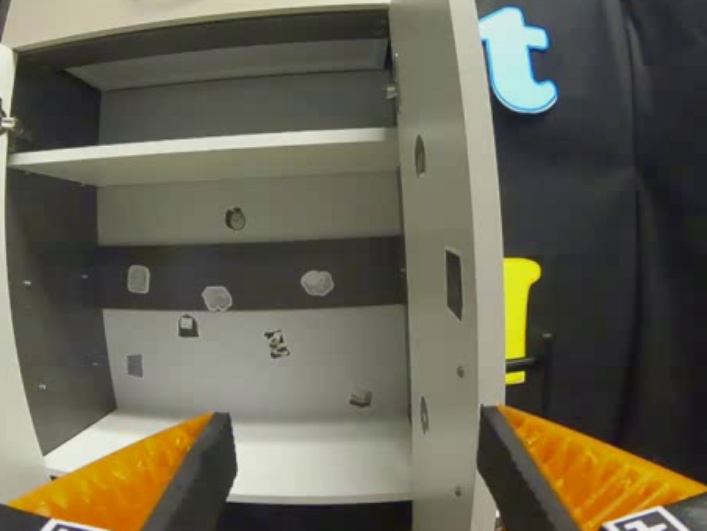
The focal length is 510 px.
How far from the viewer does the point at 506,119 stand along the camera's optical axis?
102.3cm

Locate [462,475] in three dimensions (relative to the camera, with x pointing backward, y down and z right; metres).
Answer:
(-0.288, 0.152, 0.067)

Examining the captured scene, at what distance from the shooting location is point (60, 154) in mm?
499

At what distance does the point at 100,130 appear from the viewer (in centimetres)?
75.9

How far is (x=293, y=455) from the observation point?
661 millimetres

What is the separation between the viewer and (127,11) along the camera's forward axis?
45.9 centimetres

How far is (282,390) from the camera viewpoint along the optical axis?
831 millimetres

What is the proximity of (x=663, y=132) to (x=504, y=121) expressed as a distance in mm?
406

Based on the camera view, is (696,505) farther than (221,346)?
No

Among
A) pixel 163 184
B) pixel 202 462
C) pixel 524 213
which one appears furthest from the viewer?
pixel 524 213

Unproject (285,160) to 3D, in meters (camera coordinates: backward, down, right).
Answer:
(-0.607, -0.146, -0.085)

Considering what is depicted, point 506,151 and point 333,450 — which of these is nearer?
point 333,450

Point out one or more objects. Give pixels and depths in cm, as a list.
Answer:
- open shoe cabinet (233, 273): 81.1 cm

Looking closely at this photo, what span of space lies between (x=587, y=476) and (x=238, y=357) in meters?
0.77

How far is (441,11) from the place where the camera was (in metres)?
0.25

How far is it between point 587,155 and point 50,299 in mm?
1123

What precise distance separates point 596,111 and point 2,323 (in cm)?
125.3

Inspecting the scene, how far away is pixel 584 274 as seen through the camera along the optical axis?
42.56 inches
